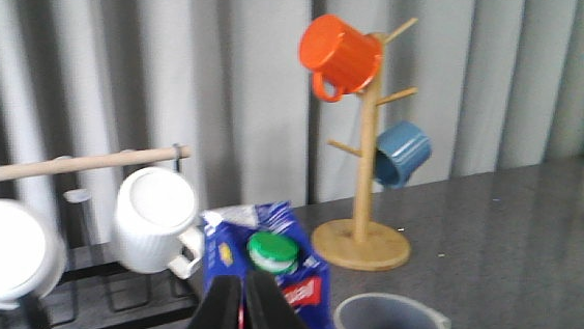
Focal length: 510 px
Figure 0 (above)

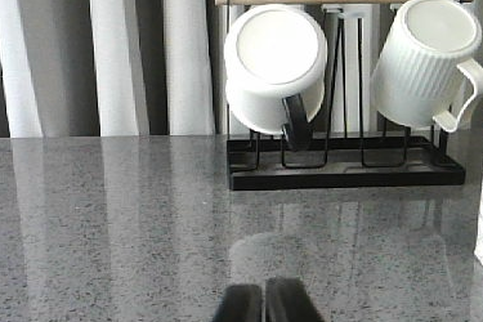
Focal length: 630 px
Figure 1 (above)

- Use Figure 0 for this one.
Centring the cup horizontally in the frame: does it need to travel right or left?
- Right
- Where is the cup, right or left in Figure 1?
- Right
